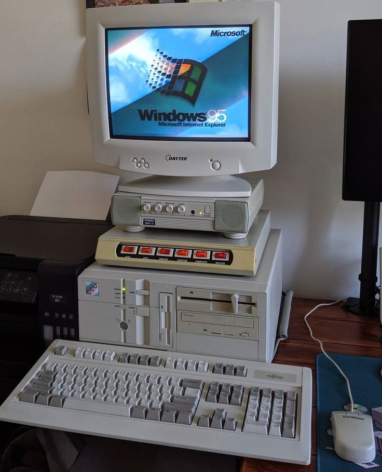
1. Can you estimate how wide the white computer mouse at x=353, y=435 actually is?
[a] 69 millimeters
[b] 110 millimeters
a
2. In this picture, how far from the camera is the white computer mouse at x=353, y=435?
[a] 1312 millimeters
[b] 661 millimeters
a
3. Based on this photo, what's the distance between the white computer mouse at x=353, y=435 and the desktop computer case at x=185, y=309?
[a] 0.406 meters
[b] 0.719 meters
a
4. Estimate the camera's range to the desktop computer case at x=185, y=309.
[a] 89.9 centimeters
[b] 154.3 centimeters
b
